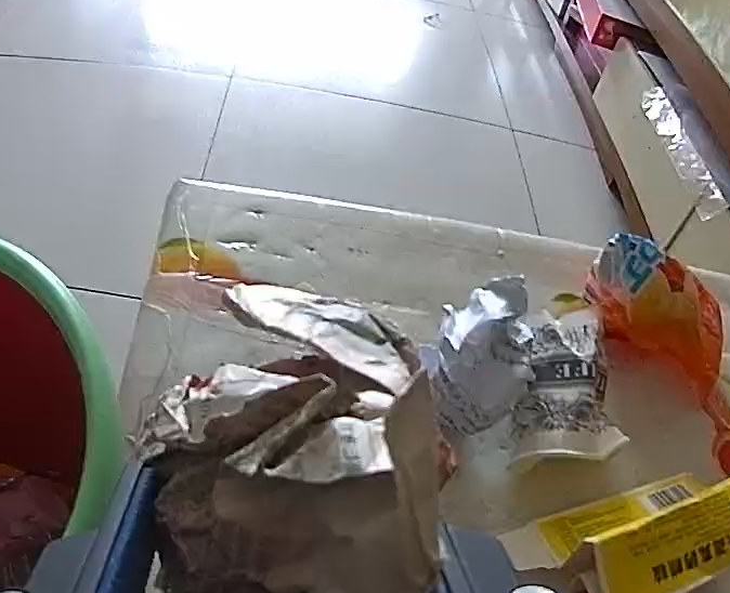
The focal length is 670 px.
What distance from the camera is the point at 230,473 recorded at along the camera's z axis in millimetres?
101

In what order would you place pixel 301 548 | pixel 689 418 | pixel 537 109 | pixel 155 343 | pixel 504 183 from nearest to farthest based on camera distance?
pixel 301 548 < pixel 155 343 < pixel 689 418 < pixel 504 183 < pixel 537 109

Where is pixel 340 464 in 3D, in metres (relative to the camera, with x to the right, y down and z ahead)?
(-0.003, 0.024, 0.092)

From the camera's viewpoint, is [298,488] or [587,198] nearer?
[298,488]

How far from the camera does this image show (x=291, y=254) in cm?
38.7

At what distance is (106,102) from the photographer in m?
1.157

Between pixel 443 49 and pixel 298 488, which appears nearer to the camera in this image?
pixel 298 488

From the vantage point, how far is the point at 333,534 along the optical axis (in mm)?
91

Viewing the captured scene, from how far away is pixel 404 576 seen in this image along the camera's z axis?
88 mm

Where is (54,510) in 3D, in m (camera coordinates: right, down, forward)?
(-0.188, 0.133, 0.364)

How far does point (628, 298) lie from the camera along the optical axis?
363mm

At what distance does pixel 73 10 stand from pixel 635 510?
5.087 feet

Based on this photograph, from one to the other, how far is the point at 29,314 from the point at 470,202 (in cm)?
97.1

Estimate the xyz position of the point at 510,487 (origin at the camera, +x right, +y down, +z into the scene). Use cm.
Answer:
(7.5, 9.4, 32.0)

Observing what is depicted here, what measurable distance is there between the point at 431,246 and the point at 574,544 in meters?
0.202

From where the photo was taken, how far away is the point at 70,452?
0.372 meters

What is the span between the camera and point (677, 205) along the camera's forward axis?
1030 millimetres

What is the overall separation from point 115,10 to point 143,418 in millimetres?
1411

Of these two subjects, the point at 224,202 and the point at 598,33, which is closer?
the point at 224,202

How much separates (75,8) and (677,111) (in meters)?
1.319

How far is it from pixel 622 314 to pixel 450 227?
0.125 meters

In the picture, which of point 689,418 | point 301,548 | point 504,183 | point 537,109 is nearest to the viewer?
point 301,548

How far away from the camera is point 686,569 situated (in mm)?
259
